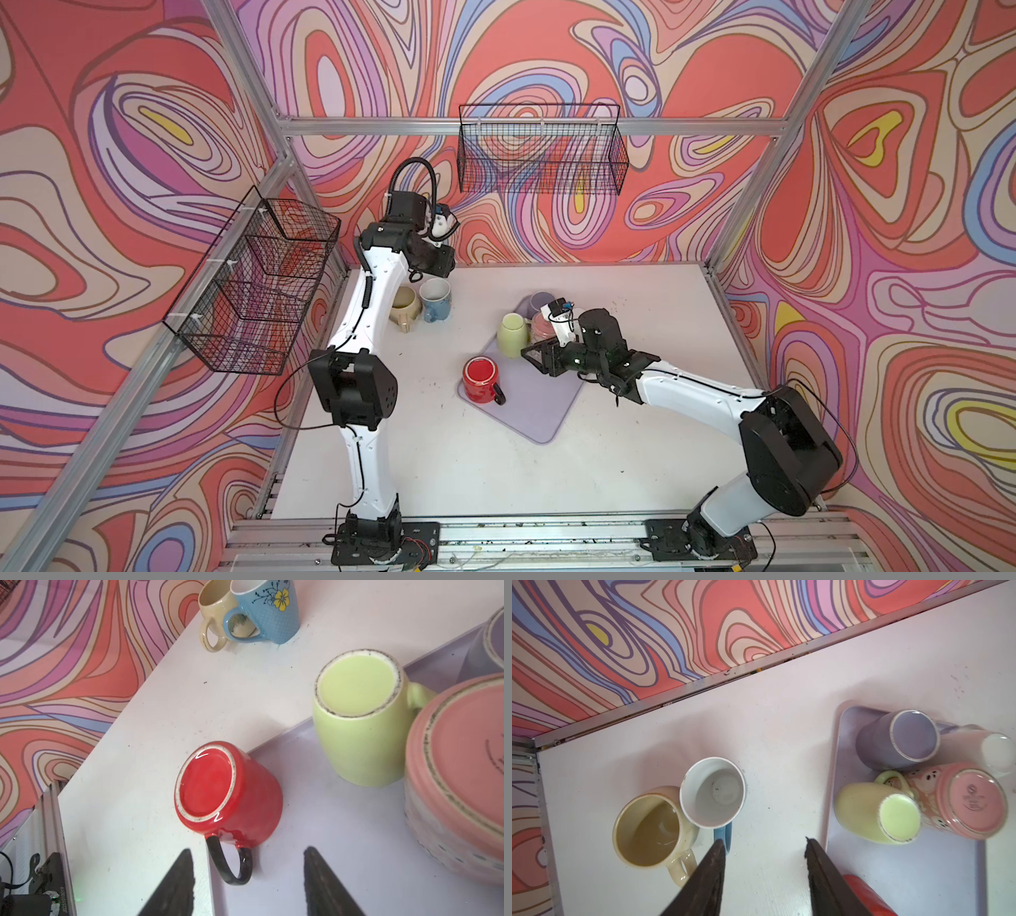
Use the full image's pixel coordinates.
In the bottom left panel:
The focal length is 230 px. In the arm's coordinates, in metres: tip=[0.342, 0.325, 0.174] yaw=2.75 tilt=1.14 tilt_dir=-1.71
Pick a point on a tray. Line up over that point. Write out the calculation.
Tray: pixel (339, 863)
Going straight down, the gripper lands at: (327, 881)
Error right in the image ≈ 0.013 m
Error up in the image ≈ 0.013 m
Image right, in the arm's axes = (cos(yaw), sin(yaw)) = (cos(2.75), sin(2.75)) = (-0.924, 0.382)
Image up, in the arm's axes = (-sin(yaw), cos(yaw)) = (-0.382, -0.924)
Move = error right × image right + error up × image up = 0.013 × (-0.924, 0.382) + 0.013 × (-0.382, -0.924) = (-0.017, -0.007) m
New position = tip + move = (0.342, 0.325) + (-0.017, -0.007) = (0.325, 0.318) m
Distance to move = √((-0.017)² + (-0.007)²) = 0.018 m
Lined up before moving (within 0.02 m)? 0.018 < 0.02, so yes
